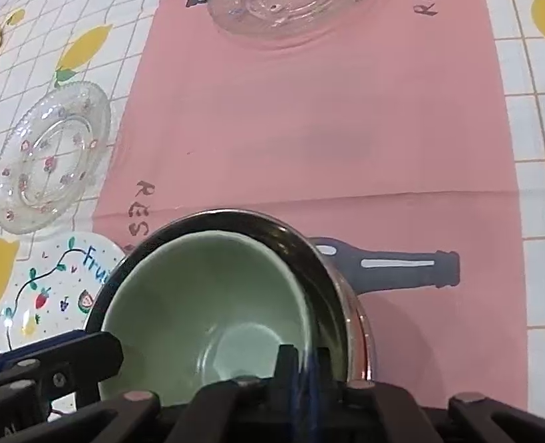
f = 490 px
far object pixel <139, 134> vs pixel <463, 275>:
Pixel <139, 134>.
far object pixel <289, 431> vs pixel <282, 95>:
Pixel <282, 95>.
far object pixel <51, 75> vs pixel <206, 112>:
Pixel <51, 75>.
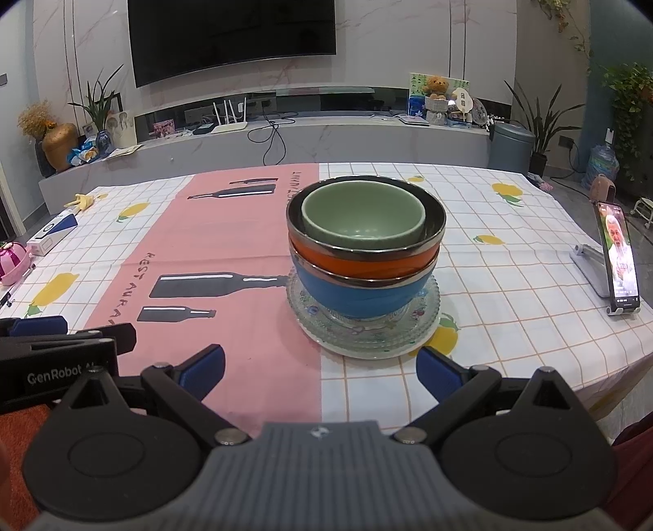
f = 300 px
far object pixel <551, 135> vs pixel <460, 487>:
Pixel <551, 135>.
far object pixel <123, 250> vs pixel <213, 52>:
Pixel <213, 52>.
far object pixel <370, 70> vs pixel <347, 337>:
Pixel <370, 70>.
